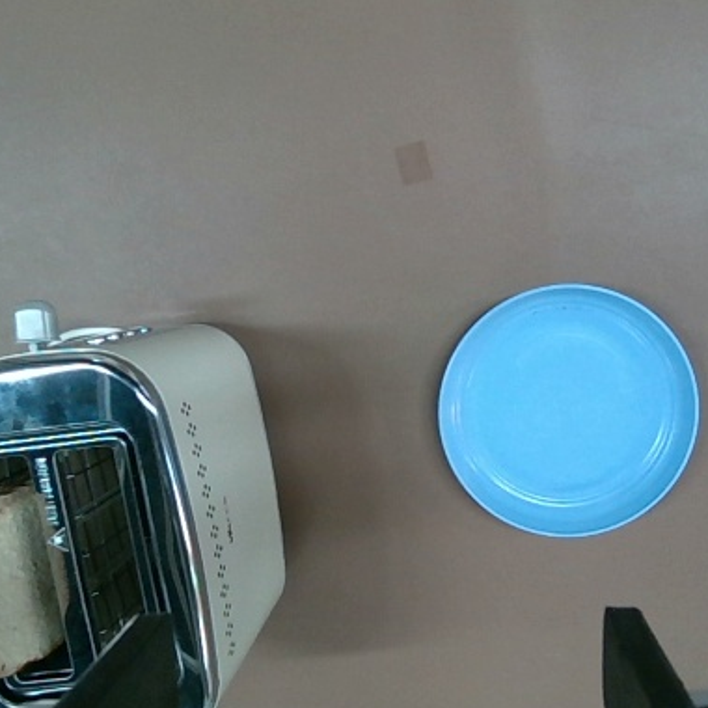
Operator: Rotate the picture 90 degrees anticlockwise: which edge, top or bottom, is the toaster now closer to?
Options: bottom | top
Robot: bottom
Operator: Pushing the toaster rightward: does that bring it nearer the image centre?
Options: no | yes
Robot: yes
